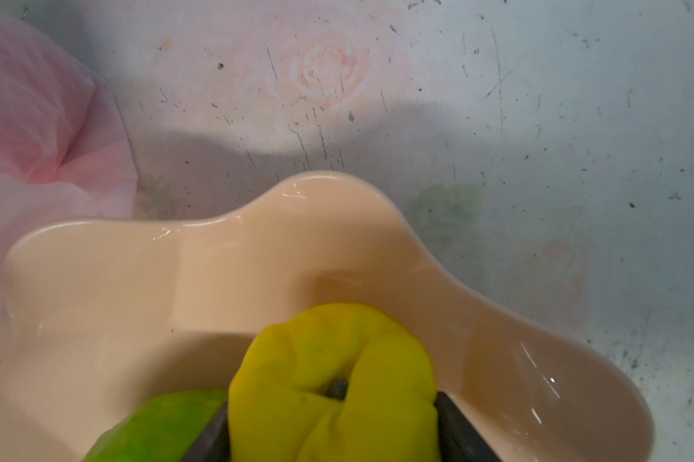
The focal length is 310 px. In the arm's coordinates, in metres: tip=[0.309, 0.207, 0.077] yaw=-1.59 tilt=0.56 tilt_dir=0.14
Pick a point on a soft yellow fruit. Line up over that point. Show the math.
Soft yellow fruit: pixel (327, 348)
Where the gripper would land: (328, 409)
Offset right in the picture ≈ 0.001 m
Offset up in the picture ≈ 0.018 m
Picture right, in the arm's axes = (cos(yaw), sin(yaw)) = (cos(-1.59), sin(-1.59)) = (-0.019, -1.000)
Picture up, in the arm's axes = (-sin(yaw), cos(yaw)) = (1.000, -0.019)
Move = offset right · picture right + offset up · picture up = 0.001 · (-0.019, -1.000) + 0.018 · (1.000, -0.019) = (0.018, -0.001) m
Target = tip + move = (0.309, 0.207) + (0.018, -0.001) = (0.327, 0.206) m
Distance to move = √(0.018² + (-0.001)²) = 0.018 m
Lined up already (within 0.02 m)? 0.018 < 0.02, so yes
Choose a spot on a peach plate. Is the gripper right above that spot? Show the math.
Peach plate: pixel (167, 299)
Where the gripper would land: (328, 409)
Offset right in the picture ≈ -0.068 m
Offset up in the picture ≈ 0.027 m
Picture right, in the arm's axes = (cos(yaw), sin(yaw)) = (cos(-1.59), sin(-1.59)) = (-0.019, -1.000)
Picture up, in the arm's axes = (-sin(yaw), cos(yaw)) = (1.000, -0.019)
Move = offset right · picture right + offset up · picture up = -0.068 · (-0.019, -1.000) + 0.027 · (1.000, -0.019) = (0.028, 0.067) m
Target = tip + move = (0.309, 0.207) + (0.028, 0.067) = (0.337, 0.274) m
Distance to move = √(0.028² + 0.067²) = 0.073 m
Lined up (within 0.02 m)? 0.073 ≥ 0.02, so no
